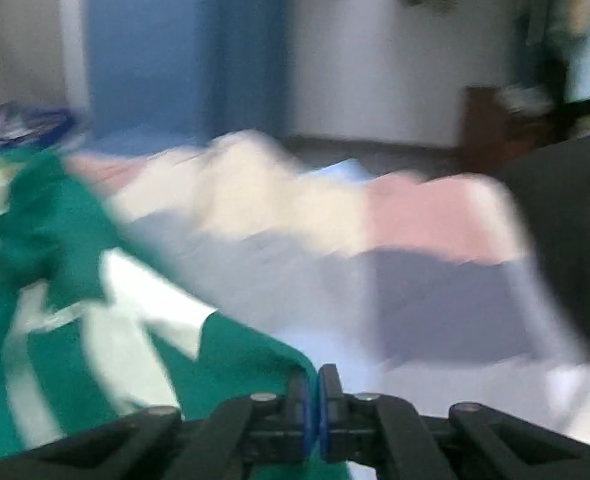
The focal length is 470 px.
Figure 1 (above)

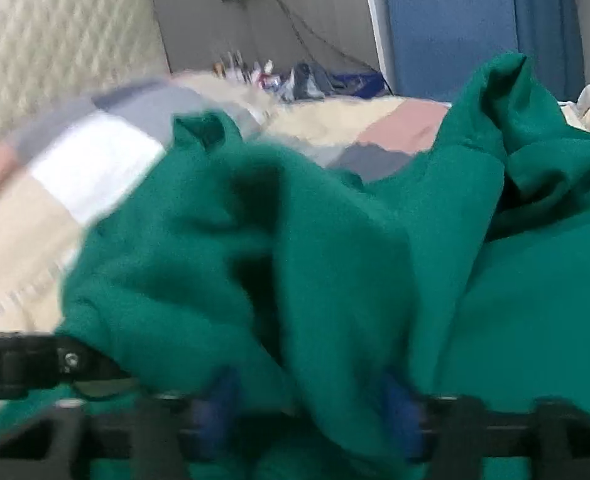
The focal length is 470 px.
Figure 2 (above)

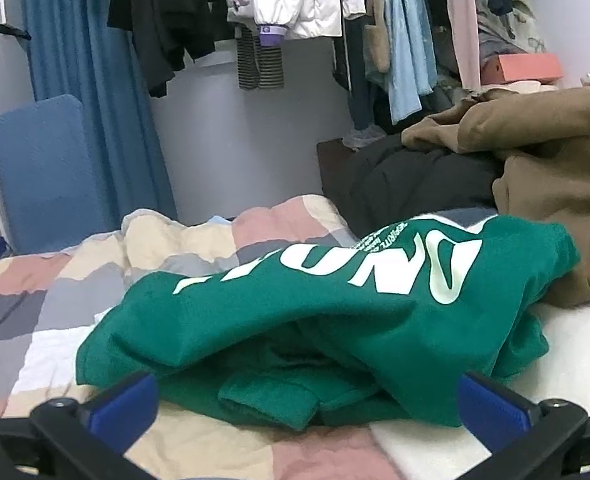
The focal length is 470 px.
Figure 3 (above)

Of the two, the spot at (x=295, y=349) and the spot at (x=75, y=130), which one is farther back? the spot at (x=75, y=130)
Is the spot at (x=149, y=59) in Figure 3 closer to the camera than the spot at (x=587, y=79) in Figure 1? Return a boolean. false
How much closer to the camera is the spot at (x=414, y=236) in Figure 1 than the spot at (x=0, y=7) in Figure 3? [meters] 1.052 m
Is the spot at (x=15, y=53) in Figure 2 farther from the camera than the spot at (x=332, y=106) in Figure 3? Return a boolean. false
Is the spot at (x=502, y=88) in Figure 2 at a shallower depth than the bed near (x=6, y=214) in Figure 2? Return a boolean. true
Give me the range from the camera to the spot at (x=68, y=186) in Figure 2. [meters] ~0.662 m
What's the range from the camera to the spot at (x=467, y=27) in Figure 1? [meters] ~2.005 m
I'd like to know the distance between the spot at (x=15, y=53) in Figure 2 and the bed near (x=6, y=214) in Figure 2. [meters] ~0.428 m
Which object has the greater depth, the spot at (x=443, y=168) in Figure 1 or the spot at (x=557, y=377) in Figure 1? the spot at (x=443, y=168) in Figure 1
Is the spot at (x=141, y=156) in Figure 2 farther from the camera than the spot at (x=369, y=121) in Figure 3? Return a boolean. false
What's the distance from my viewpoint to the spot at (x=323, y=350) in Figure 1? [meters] ~0.377 m
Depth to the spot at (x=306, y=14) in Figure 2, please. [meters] ~1.443 m
